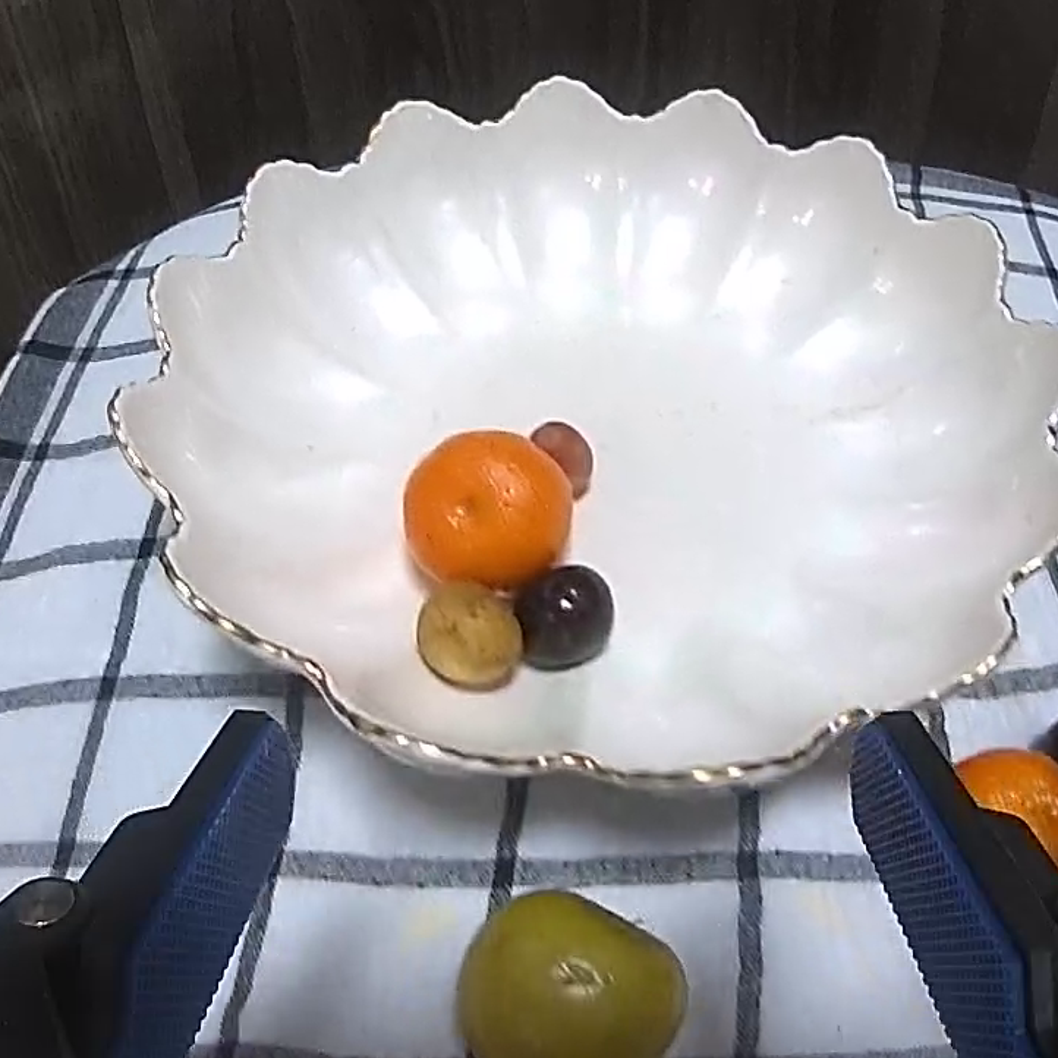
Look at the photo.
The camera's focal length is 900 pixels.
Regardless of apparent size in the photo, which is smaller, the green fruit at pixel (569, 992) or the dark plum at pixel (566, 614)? the dark plum
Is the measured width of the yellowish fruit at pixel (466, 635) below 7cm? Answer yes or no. yes
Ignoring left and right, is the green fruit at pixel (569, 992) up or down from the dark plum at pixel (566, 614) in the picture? down
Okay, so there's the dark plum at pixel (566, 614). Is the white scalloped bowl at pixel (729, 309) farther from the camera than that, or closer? farther
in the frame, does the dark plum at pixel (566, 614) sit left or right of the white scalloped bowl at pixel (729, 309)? left
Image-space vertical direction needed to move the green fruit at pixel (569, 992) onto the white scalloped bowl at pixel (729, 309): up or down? up
